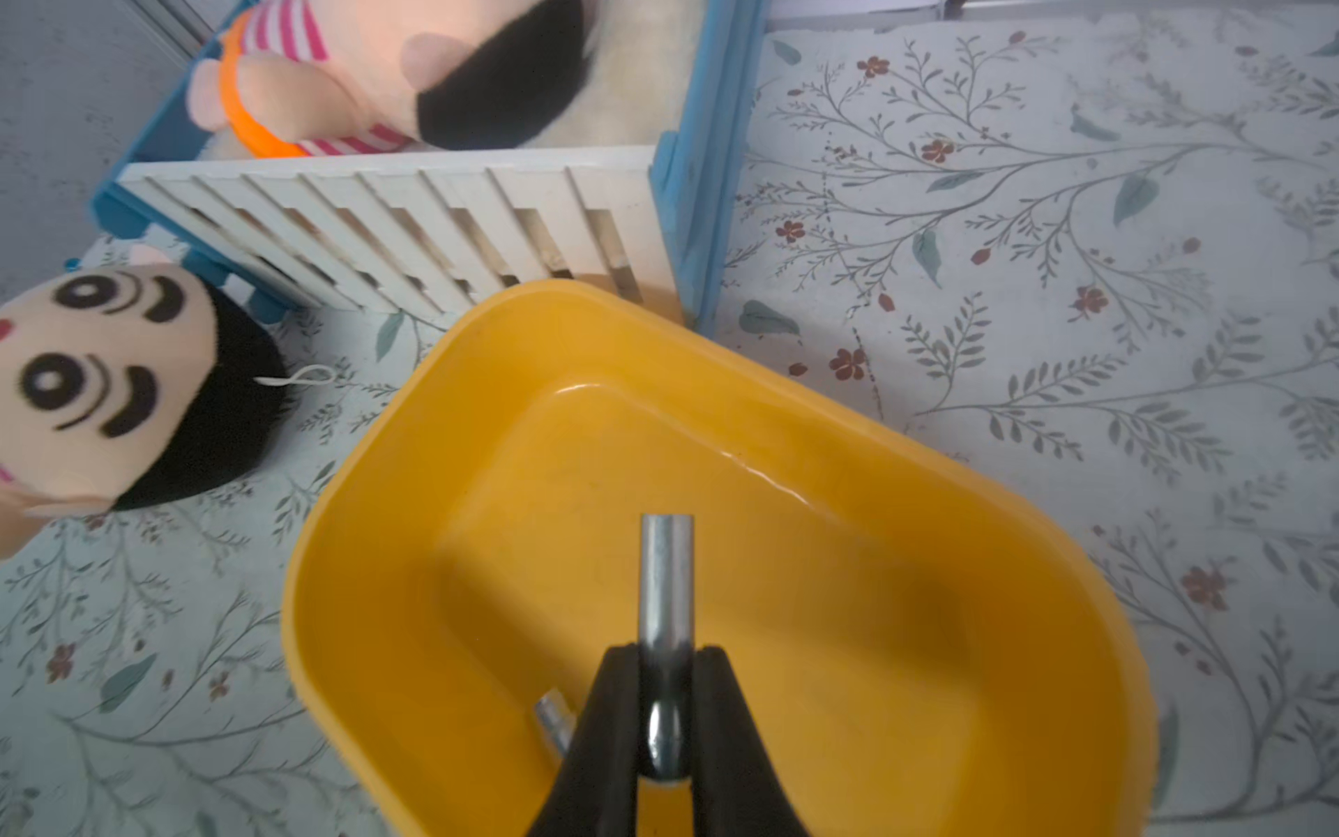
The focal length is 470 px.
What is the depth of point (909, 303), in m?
0.23
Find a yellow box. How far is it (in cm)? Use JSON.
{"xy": [464, 506], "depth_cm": 22.9}
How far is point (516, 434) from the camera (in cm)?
23.8
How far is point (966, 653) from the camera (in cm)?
17.0
